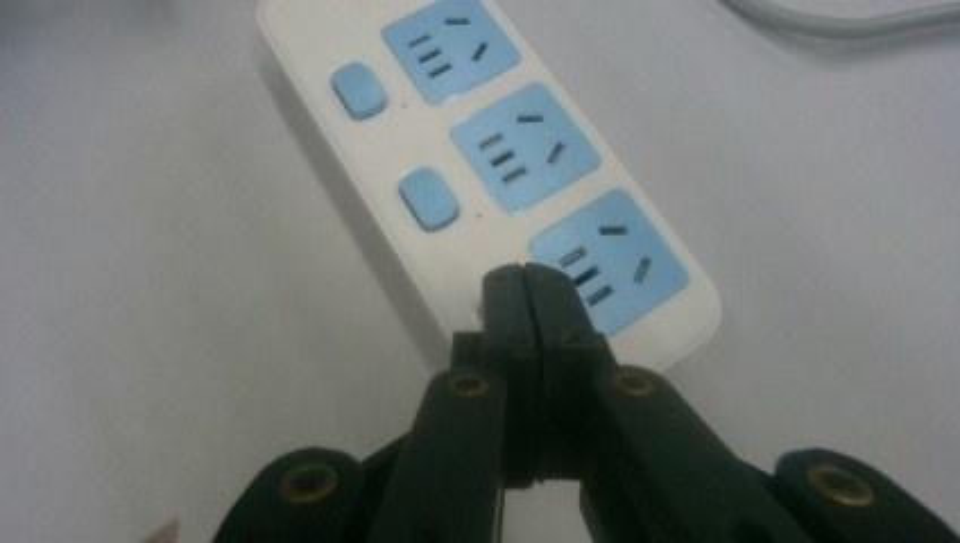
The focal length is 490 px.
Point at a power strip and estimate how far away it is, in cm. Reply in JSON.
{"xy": [494, 184], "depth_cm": 14.1}
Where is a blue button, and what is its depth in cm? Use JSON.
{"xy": [354, 82], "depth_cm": 14.6}
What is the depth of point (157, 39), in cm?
18.4
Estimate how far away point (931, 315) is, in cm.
16.6
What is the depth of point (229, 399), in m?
0.151
